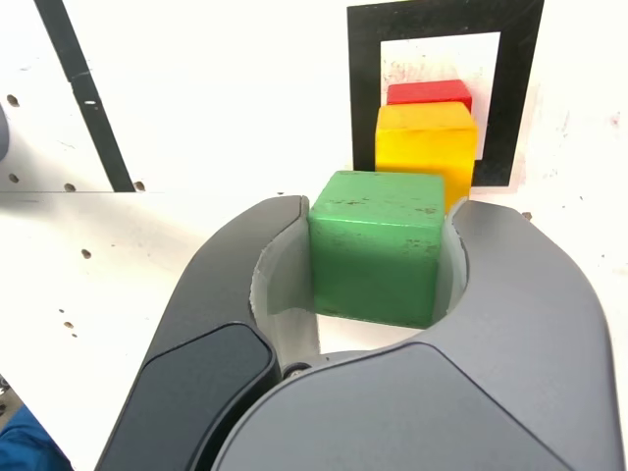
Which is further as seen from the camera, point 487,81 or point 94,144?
point 94,144

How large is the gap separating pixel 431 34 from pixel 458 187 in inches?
3.91

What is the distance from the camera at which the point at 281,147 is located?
0.26 m

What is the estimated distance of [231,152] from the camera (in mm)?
265

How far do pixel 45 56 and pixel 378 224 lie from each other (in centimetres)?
26.8

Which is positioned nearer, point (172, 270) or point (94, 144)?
point (94, 144)

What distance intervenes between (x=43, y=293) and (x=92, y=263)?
8.9cm

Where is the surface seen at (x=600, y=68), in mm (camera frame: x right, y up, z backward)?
(152, 89, -200)

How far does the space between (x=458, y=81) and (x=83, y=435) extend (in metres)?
0.66

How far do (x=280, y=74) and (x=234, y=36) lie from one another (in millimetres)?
34

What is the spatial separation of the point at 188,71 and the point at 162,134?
0.167 feet

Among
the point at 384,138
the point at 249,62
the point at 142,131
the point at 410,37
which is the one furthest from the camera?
the point at 142,131

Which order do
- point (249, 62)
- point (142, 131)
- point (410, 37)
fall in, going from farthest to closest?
point (142, 131) → point (249, 62) → point (410, 37)

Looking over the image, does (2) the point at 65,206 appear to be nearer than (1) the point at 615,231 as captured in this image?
No

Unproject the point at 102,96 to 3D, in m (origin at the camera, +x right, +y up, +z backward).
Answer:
(-0.142, 0.095, -0.259)

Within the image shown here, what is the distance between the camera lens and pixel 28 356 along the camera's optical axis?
1.508 feet

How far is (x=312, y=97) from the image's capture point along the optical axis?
235mm

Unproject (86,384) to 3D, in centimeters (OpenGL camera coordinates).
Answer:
(-27.9, -18.4, -47.2)

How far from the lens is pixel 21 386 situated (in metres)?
0.50

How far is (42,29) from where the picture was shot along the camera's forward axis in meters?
0.24

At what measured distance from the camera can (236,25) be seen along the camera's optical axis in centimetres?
22.0

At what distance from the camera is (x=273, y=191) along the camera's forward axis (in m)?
0.28

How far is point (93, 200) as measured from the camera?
1.016ft
